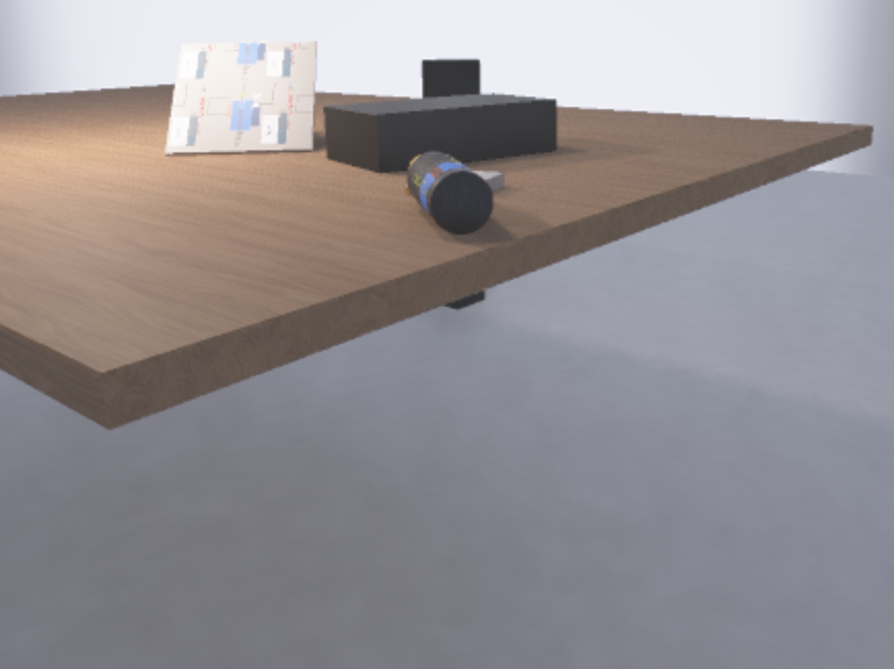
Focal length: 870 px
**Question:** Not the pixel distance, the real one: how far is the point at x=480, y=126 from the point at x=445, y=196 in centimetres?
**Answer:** 36.0 centimeters

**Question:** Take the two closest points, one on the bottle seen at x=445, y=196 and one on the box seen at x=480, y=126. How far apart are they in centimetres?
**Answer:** 14.0 centimeters

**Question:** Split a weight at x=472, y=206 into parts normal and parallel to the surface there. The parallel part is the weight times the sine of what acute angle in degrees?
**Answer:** 90 degrees

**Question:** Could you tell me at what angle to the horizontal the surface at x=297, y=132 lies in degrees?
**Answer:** 44 degrees

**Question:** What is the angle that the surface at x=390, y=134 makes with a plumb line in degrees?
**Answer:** 0 degrees

